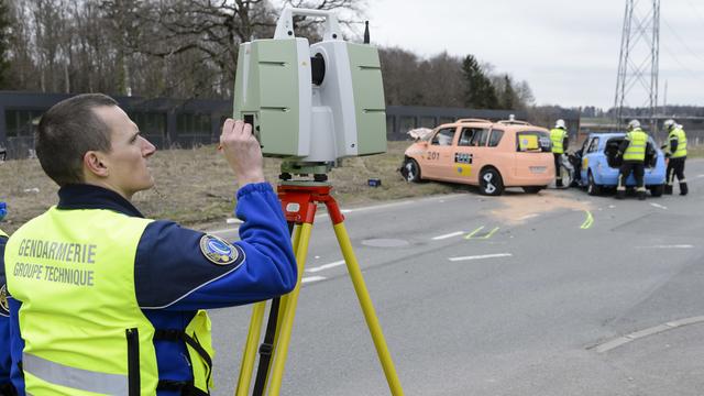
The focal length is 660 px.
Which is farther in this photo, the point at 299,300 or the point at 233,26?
the point at 233,26

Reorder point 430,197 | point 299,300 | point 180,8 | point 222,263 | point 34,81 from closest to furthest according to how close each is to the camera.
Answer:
1. point 222,263
2. point 299,300
3. point 430,197
4. point 180,8
5. point 34,81

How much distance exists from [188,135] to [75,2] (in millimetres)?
22861

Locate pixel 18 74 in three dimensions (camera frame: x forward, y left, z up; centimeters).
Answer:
(5416, 2722, 1009)

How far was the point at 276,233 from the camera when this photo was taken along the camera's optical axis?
1.87 m

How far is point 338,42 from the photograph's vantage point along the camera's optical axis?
268cm

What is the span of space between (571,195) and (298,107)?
49.7 feet

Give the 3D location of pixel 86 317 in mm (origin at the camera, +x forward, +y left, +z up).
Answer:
(1669, 667, -300)

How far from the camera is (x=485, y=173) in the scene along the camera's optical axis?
53.2 feet

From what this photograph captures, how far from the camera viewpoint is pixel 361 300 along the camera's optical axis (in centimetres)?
298

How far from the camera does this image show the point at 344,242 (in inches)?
114

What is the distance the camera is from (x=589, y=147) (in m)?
17.4

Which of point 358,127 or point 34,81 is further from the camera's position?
point 34,81

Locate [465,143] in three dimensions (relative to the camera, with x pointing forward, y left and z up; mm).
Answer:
(16844, -2887, 1381)

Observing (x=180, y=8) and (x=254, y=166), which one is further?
(x=180, y=8)

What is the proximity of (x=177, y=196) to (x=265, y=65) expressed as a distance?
1147 cm

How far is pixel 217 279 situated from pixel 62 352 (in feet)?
1.44

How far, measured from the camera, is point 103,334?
1661 millimetres

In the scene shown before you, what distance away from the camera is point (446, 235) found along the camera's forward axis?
34.4ft

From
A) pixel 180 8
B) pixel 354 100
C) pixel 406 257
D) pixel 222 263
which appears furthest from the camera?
pixel 180 8

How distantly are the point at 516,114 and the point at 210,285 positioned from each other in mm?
72662

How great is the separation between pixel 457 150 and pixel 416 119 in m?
42.4

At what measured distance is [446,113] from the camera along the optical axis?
62906 millimetres
